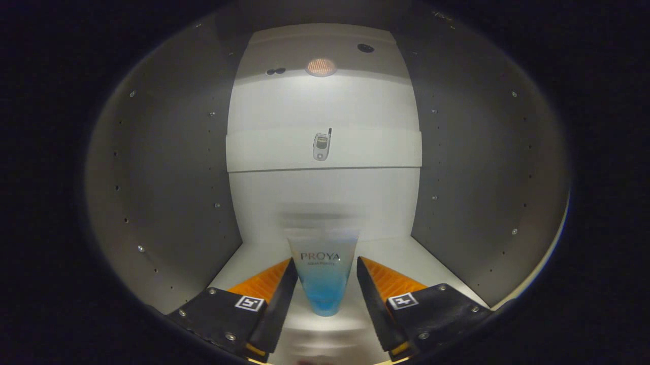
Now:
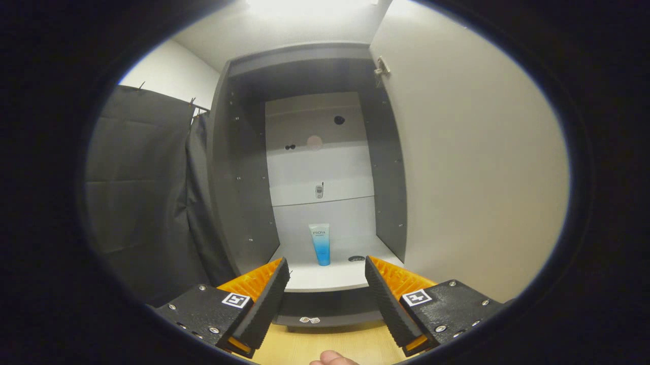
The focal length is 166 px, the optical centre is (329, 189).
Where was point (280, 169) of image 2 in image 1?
[252, 104]
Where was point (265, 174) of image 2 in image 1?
[222, 112]
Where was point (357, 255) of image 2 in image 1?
hidden
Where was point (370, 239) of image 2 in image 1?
[402, 244]
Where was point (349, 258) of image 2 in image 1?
hidden
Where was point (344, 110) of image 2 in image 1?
[374, 42]
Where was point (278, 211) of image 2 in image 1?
[238, 181]
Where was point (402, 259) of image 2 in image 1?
[475, 292]
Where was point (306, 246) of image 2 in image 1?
[287, 252]
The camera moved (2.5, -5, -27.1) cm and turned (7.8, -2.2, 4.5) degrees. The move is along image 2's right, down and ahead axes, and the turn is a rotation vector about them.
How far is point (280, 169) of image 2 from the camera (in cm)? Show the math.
Same point in image 1: (252, 104)
Lens distortion: too large to triangulate
Depth ≈ 53.3 cm
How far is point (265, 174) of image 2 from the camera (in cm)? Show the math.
Same point in image 1: (222, 112)
Lens distortion: too large to triangulate
Depth ≈ 50.4 cm
